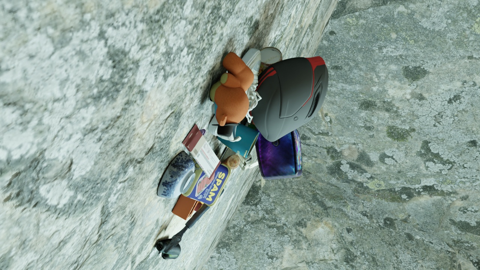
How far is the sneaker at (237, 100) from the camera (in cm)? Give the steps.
Edges: (256, 49), (216, 136)
Physical span across the view ≈ 24.3 cm
Span in pixels = √((256 - 216)² + (136 - 49)²) = 96 px
Focal length ≈ 340 px
Distance = focal length · physical span / span in pixels = 340 · 24.3 / 96 = 86.1 cm
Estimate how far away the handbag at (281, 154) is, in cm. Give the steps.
Edges: (293, 130), (293, 177)
Physical span across the view ≈ 15.4 cm
Span in pixels = 177 - 130 = 47 px
Distance = focal length · physical span / span in pixels = 340 · 15.4 / 47 = 111.4 cm
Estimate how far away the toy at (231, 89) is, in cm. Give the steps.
Edges: (233, 52), (221, 126)
Physical span across the view ≈ 16.2 cm
Span in pixels = √((233 - 221)² + (126 - 52)²) = 75 px
Distance = focal length · physical span / span in pixels = 340 · 16.2 / 75 = 73.4 cm
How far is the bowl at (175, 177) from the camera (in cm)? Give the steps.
Edges: (186, 153), (160, 197)
Physical span across the view ≈ 11.4 cm
Span in pixels = √((186 - 160)² + (197 - 153)²) = 51 px
Distance = focal length · physical span / span in pixels = 340 · 11.4 / 51 = 76.0 cm
